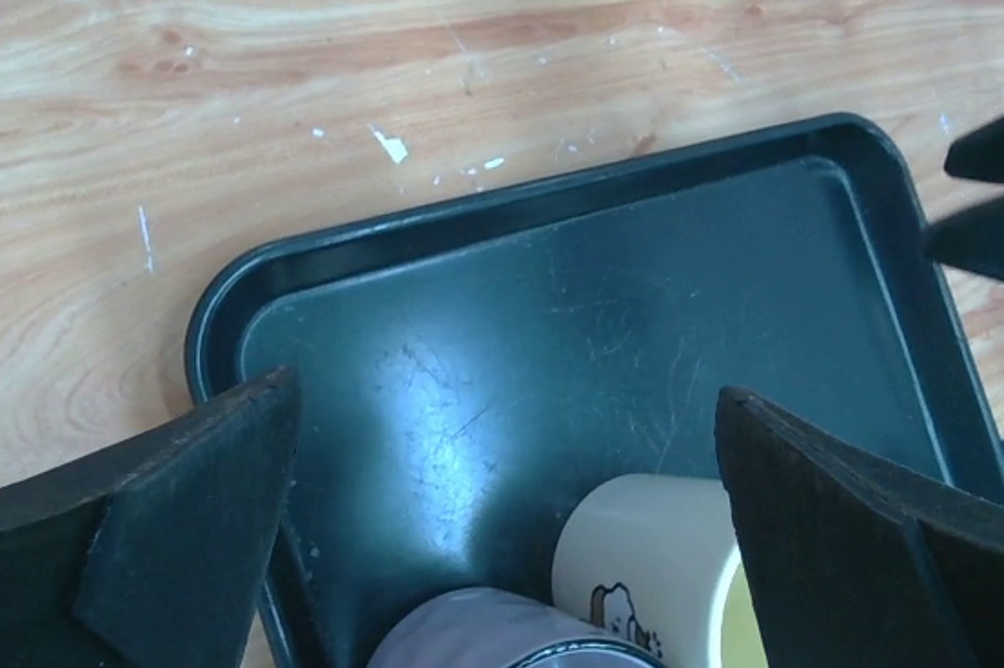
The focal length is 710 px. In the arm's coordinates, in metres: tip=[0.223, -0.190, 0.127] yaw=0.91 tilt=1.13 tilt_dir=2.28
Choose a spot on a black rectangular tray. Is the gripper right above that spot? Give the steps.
Black rectangular tray: at (507, 349)
Where the gripper would land: (381, 420)
Error right in the picture ≈ 0.049 m
Error up in the picture ≈ 0.029 m
Picture right, in the arm's axes = (cos(yaw), sin(yaw)) = (cos(0.91), sin(0.91)) = (0.614, 0.790)
Picture up, in the arm's axes = (-sin(yaw), cos(yaw)) = (-0.790, 0.614)
Move = error right × picture right + error up × picture up = 0.049 × (0.614, 0.790) + 0.029 × (-0.790, 0.614) = (0.007, 0.057) m
Goal = tip + move = (0.223, -0.190) + (0.007, 0.057) = (0.230, -0.133) m
Distance to move = √(0.007² + 0.057²) = 0.057 m
Lined up (within 0.02 m)? 0.057 ≥ 0.02, so no
